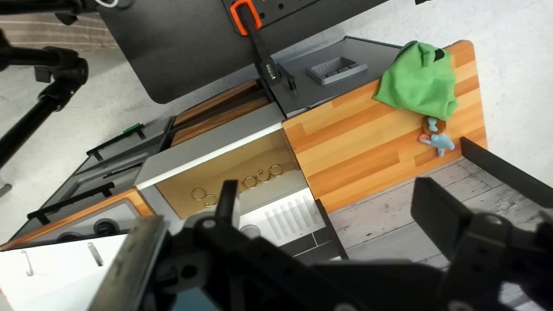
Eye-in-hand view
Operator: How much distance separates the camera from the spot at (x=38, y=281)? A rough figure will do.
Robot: 704 millimeters.
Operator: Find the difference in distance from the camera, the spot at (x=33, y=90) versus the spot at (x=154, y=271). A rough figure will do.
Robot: 1084 millimeters.
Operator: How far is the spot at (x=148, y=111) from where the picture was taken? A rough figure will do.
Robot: 1251 millimeters.
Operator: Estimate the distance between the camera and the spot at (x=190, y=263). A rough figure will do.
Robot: 111 millimeters.
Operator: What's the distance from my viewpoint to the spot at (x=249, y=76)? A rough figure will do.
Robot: 1220 millimeters.
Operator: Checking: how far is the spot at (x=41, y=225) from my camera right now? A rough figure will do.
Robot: 730 millimeters.
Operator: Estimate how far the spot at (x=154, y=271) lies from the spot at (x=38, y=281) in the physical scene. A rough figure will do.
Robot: 819 millimeters.
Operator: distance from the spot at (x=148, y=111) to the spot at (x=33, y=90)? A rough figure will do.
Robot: 404 millimeters.
